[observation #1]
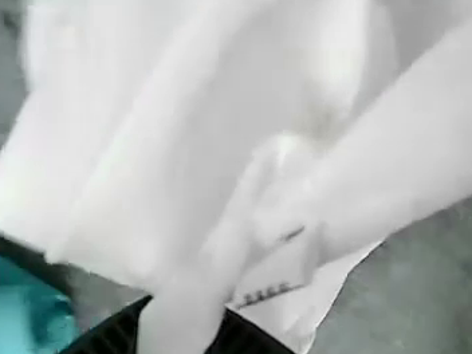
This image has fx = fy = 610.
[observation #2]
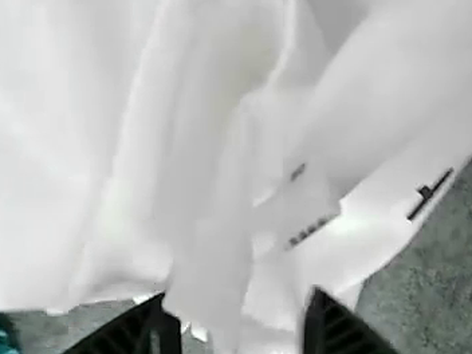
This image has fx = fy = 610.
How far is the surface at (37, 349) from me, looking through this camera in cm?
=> 21.5
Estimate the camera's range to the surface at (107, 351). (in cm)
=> 10.8
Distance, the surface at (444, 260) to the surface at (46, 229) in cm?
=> 13.9
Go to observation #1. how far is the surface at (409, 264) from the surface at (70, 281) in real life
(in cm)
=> 12.6
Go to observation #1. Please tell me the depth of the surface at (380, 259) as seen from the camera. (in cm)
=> 22.6
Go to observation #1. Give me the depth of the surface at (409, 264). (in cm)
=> 22.8
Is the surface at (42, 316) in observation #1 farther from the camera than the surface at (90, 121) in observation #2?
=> yes
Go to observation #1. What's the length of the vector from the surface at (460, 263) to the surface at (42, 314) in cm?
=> 15.1
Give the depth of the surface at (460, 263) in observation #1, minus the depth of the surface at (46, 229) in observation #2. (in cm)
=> 6.1
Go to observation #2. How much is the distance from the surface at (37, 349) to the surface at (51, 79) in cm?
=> 11.1
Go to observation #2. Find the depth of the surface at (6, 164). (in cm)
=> 16.0
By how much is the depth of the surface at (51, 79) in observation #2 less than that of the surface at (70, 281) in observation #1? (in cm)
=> 7.1
